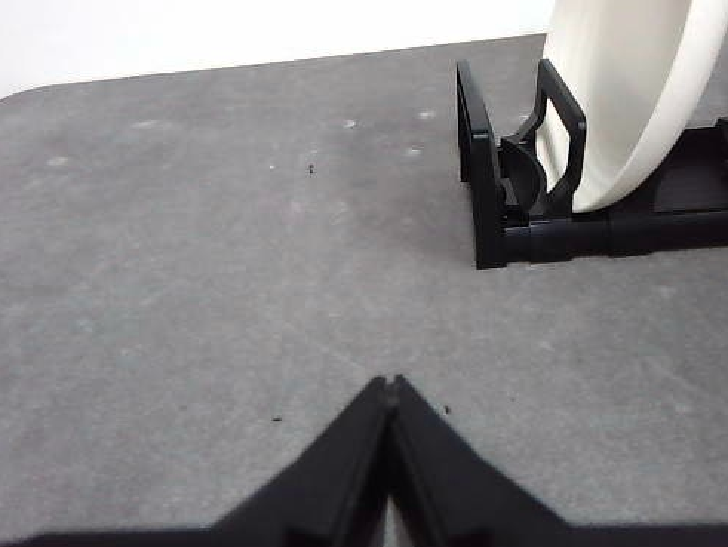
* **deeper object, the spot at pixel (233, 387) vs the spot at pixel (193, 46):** spot at pixel (193, 46)
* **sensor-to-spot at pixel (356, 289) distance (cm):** 35.9
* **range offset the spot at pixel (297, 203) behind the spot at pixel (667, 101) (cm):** 17.5
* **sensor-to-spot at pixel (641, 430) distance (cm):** 25.9
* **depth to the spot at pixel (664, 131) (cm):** 28.1
